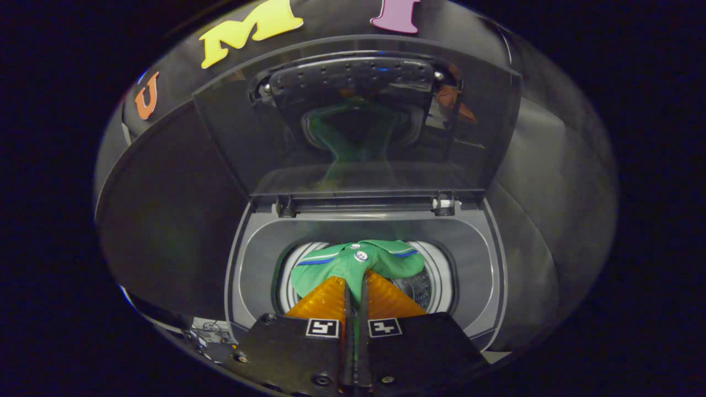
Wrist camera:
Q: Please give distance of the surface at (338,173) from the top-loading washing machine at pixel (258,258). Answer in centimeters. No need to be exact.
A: Close to 18 cm.
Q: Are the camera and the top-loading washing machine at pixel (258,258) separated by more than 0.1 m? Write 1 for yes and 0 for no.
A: 1
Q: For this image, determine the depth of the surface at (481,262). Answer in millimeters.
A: 169 mm.
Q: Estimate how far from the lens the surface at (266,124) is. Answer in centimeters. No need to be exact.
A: Looks like 16 cm.
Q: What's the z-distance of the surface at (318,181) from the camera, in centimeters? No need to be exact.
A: Around 22 cm.
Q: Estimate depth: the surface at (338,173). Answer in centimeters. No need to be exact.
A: 21 cm, roughly.
